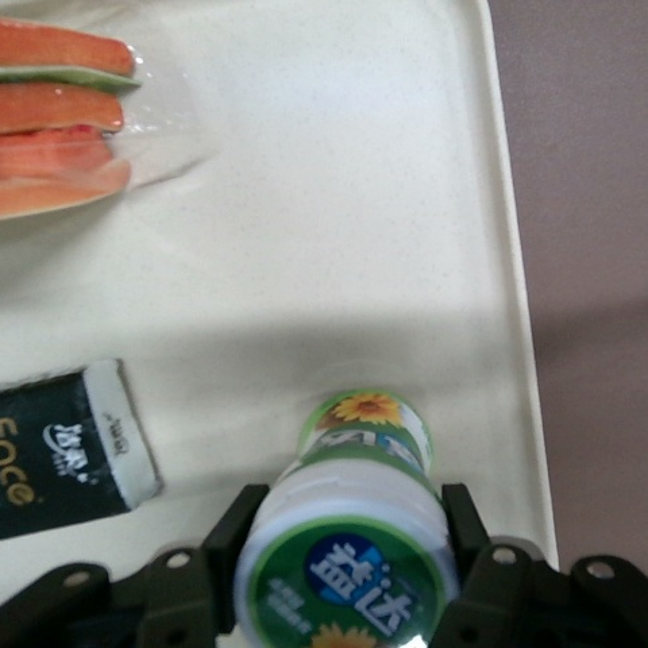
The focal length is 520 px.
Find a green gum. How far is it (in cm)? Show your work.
Location: (354, 506)
Edge pixels: (254, 520), (446, 515)
Apparent size = sqrt((446 - 254)**2 + (520 - 515)**2) = 192 px
Real size ~ 4.5 cm
Distance from the camera = focal length * real size / apparent size = 520 * 4.5 / 192 = 12.2 cm
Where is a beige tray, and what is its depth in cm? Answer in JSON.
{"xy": [359, 245], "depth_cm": 19.1}
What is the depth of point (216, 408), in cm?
20.3
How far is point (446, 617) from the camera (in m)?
0.080
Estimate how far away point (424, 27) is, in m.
0.177
